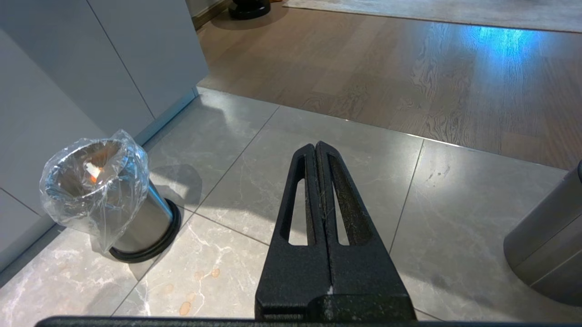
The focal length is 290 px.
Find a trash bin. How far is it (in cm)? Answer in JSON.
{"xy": [102, 199], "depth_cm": 65.0}
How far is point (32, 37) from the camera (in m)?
0.721
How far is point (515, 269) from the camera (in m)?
0.719
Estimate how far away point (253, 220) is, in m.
0.898
